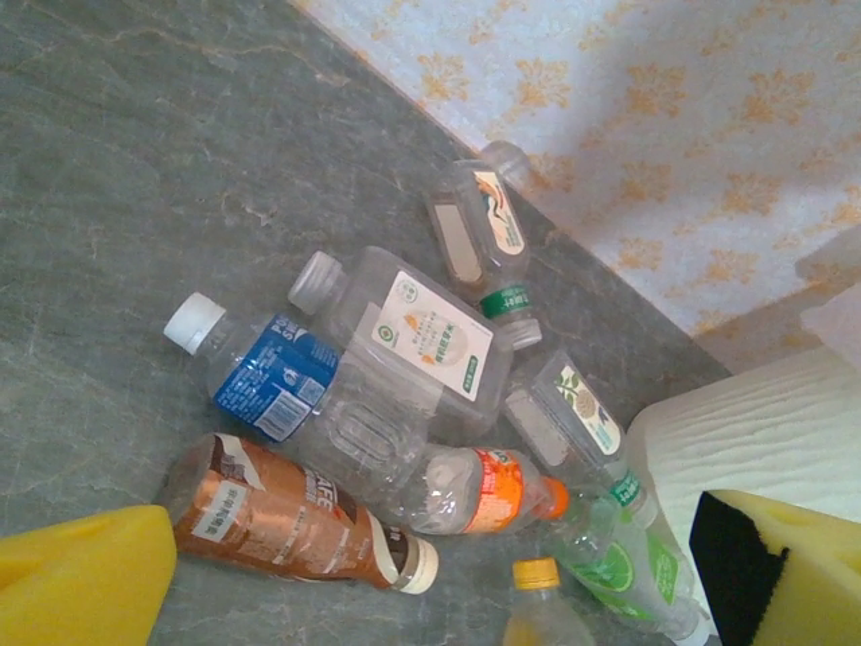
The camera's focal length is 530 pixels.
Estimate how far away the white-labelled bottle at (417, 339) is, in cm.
36.2
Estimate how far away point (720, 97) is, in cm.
44.0
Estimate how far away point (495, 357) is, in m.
0.39
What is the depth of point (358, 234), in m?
0.42
